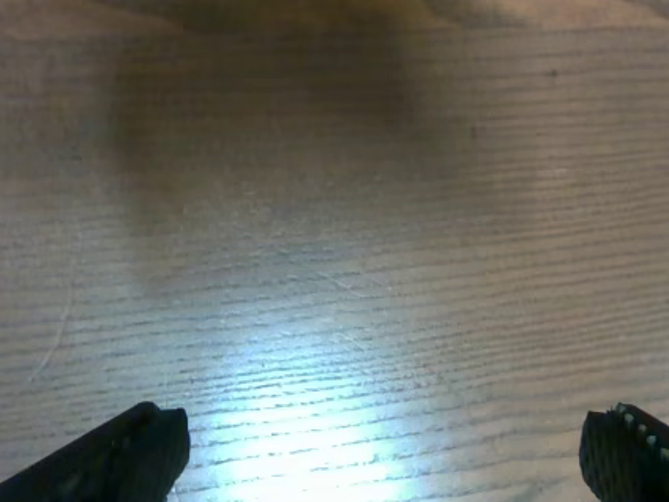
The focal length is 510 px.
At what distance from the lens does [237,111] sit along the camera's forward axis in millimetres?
167

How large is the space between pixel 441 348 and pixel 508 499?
74 millimetres

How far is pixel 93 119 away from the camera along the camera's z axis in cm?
16.1

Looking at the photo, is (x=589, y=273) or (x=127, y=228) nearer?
(x=127, y=228)

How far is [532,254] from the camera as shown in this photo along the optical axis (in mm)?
190

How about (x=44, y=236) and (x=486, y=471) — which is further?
(x=486, y=471)

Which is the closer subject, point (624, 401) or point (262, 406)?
point (262, 406)

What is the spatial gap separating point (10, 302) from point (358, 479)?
13.0 centimetres

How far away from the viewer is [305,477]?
0.612 ft

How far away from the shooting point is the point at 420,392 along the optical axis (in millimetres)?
190

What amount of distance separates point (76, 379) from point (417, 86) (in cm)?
14.7

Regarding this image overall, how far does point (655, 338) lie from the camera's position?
0.205 meters

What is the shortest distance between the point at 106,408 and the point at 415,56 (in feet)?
0.508

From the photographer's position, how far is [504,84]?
7.08 inches

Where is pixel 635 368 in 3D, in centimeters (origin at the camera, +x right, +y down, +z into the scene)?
(12.8, 5.0, 20.5)

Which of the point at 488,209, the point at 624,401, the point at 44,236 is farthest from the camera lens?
the point at 624,401

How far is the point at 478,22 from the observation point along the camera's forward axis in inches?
6.92

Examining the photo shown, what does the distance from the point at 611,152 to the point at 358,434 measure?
5.73 inches

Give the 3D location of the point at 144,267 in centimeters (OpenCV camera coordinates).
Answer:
(-5.9, 0.5, 16.9)

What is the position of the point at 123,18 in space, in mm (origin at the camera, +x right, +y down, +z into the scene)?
(-62, -69, 159)

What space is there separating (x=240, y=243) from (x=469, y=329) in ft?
0.292

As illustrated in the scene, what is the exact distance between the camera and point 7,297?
0.164 metres

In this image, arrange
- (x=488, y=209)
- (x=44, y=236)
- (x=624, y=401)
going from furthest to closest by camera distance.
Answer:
(x=624, y=401), (x=488, y=209), (x=44, y=236)
